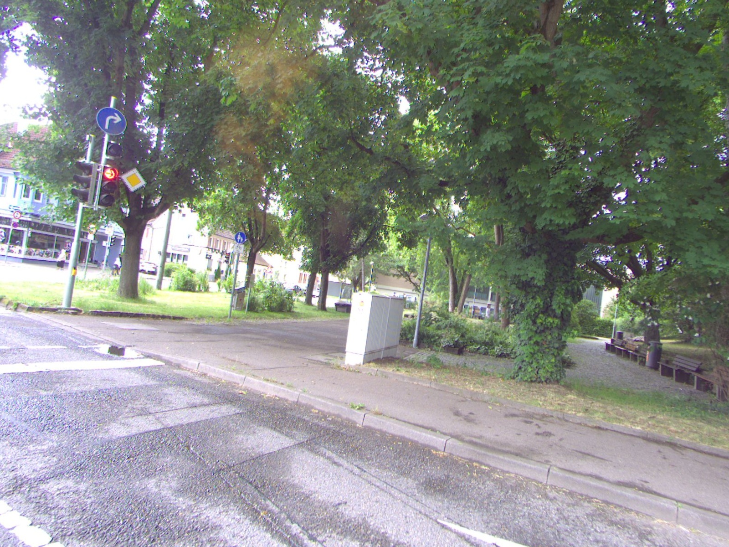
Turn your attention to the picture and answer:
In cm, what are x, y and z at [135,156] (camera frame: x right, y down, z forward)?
(-730, -359, 1496)

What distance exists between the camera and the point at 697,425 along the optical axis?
647 cm

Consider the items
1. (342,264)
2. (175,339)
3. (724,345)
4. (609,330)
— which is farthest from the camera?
(609,330)

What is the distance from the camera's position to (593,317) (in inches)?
1635

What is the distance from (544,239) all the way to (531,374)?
2.46m

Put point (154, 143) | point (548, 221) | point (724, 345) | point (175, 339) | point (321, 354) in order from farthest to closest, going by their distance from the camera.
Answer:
point (154, 143), point (321, 354), point (175, 339), point (724, 345), point (548, 221)

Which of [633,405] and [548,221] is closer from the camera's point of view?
[548,221]

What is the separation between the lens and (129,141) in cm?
1490

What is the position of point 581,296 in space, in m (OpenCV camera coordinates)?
(4.26, 0.43, 8.55)

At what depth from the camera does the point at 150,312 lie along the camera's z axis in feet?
42.6

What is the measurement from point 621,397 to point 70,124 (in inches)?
638

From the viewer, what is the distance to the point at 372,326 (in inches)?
334

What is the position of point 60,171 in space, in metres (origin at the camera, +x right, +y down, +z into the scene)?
(-9.29, -3.00, 14.51)

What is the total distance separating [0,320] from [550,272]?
10427 millimetres

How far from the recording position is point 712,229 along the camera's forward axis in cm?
645

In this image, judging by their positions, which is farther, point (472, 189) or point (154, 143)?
point (154, 143)

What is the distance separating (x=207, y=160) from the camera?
50.7ft

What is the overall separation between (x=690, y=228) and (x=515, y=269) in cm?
260

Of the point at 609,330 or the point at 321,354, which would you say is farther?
the point at 609,330

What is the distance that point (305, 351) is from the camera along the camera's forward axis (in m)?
10.1

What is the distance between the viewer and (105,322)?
411 inches

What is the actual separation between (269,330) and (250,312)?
5453mm

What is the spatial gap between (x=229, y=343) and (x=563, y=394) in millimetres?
6754
